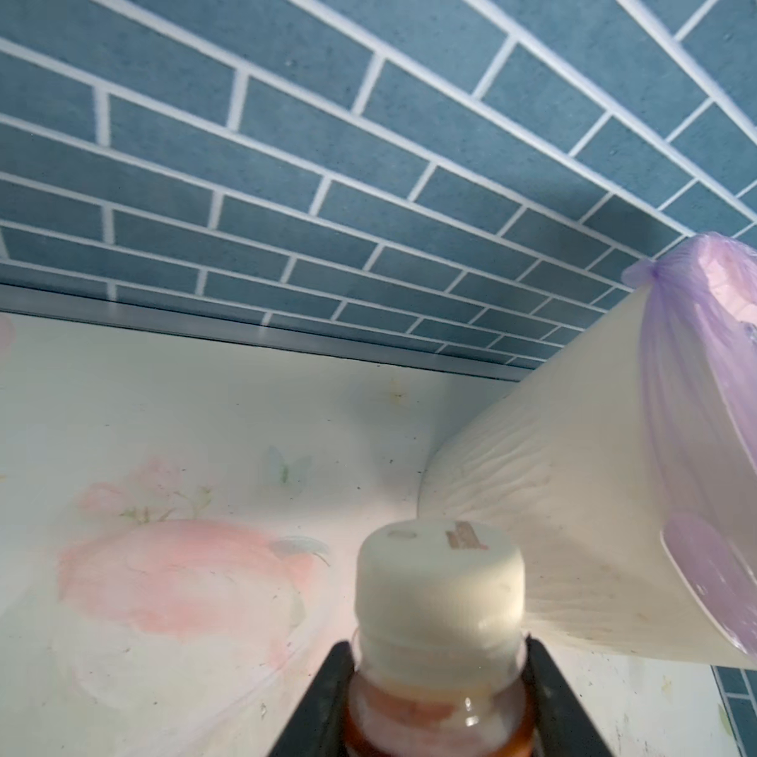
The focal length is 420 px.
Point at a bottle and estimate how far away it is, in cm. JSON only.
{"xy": [440, 698], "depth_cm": 7.2}
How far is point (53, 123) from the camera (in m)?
0.231
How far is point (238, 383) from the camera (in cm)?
38.1
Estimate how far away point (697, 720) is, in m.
0.559
